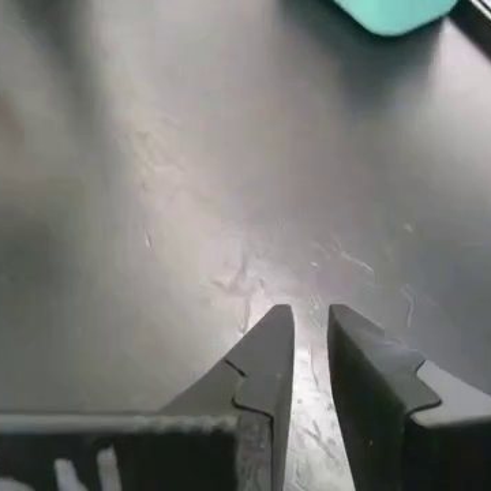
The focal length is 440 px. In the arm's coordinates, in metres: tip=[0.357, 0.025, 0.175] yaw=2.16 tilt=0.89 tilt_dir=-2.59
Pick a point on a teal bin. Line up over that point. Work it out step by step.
Teal bin: pixel (403, 21)
Spot straight below the gripper: (276, 430)
Gap right in the picture ≈ 0.121 m
Gap up in the picture ≈ 0.358 m
Picture right, in the arm's axes = (cos(yaw), sin(yaw)) = (cos(2.16), sin(2.16)) = (-0.556, 0.831)
Picture up, in the arm's axes = (-sin(yaw), cos(yaw)) = (-0.831, -0.556)
Move = gap right · picture right + gap up · picture up = 0.121 · (-0.556, 0.831) + 0.358 · (-0.831, -0.556) = (-0.365, -0.098) m
Goal = tip + move = (0.357, 0.025) + (-0.365, -0.098) = (-0.008, -0.073) m
Length of the move = √((-0.365)² + (-0.098)²) = 0.378 m
Lined up before the move (within 0.02 m)? 0.378 ≥ 0.02, so no
